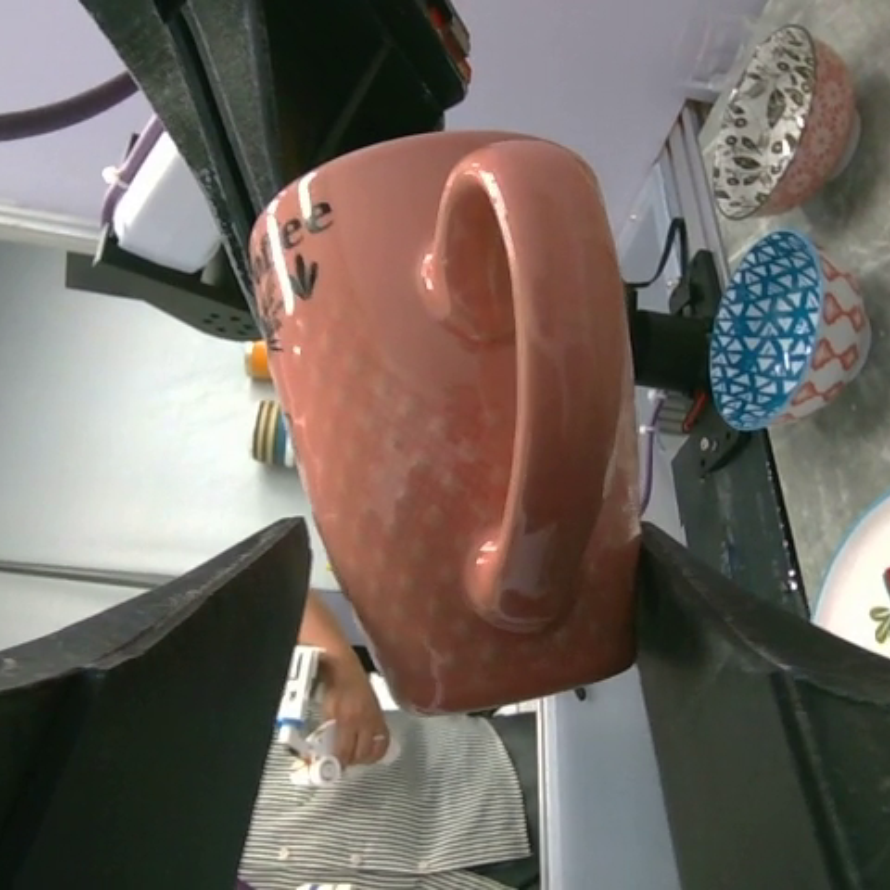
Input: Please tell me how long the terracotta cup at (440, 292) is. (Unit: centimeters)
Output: Approximately 8.8 cm
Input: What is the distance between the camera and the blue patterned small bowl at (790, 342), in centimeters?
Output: Approximately 46.5 cm
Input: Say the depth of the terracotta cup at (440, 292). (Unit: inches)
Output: Approximately 4.1 in
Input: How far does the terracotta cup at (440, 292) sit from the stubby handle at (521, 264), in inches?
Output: Approximately 0.7 in
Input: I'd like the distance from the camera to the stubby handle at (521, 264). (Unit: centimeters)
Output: Approximately 9.2 cm
